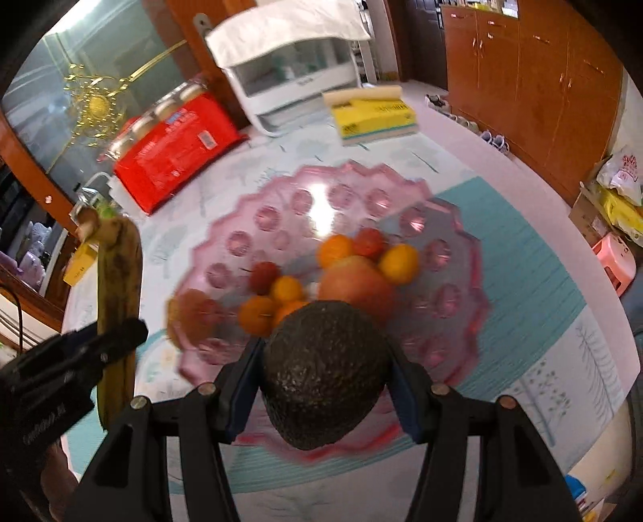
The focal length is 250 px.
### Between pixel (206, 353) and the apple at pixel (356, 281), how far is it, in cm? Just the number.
14.7

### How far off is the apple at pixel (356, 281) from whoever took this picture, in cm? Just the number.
18.4

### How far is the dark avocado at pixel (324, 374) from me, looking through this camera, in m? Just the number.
0.086

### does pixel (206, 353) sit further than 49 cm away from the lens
no

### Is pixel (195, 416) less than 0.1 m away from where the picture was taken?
yes

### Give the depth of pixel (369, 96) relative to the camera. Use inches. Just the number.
12.8

